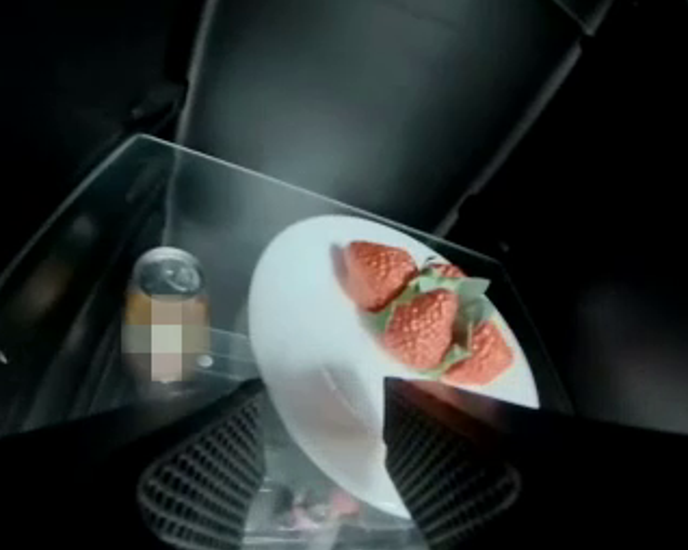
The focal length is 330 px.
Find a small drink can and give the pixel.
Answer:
(165, 312)

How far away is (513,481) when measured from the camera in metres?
0.052

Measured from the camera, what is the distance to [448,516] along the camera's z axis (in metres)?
0.073

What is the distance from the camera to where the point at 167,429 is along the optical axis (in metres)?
0.067

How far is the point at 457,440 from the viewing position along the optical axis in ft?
0.229

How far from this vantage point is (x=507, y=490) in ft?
0.175

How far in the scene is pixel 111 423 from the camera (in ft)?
0.213
